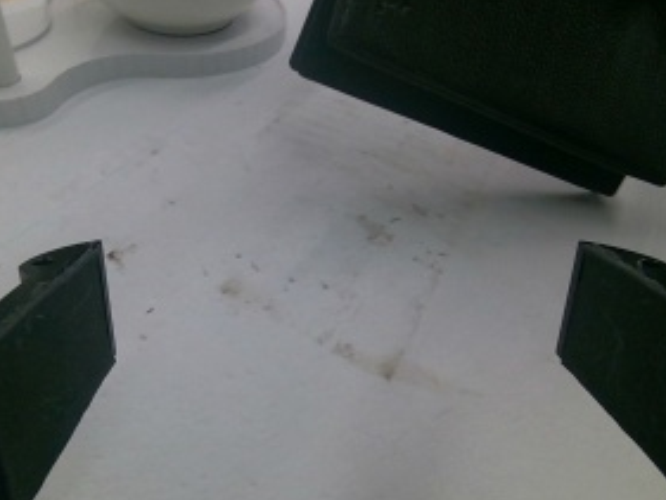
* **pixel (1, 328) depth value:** 66 mm
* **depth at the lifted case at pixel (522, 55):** 234 mm
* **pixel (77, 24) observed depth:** 321 mm
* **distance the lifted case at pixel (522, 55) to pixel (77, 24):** 270 mm
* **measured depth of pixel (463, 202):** 274 mm
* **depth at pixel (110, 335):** 97 mm
